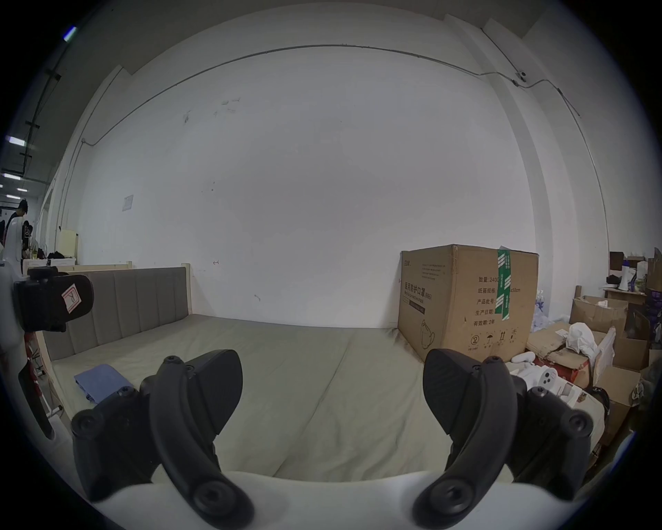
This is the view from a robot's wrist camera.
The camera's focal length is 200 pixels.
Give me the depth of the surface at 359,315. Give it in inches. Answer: 47.8 in
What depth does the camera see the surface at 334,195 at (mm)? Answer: 1206 mm
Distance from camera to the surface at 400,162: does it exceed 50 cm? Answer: yes
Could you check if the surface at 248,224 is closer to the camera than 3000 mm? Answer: yes
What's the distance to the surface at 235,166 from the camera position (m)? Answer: 1.223 m
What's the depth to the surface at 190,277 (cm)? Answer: 124.3 cm
